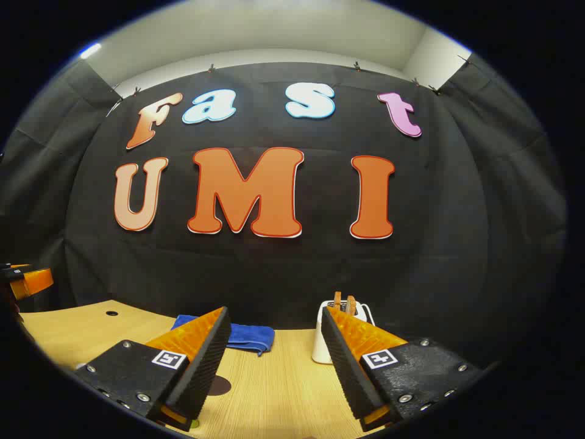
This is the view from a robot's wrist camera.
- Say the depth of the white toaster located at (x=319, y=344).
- 37.2 cm
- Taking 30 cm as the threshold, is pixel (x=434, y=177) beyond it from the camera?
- yep
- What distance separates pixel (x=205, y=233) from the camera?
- 54.8 cm
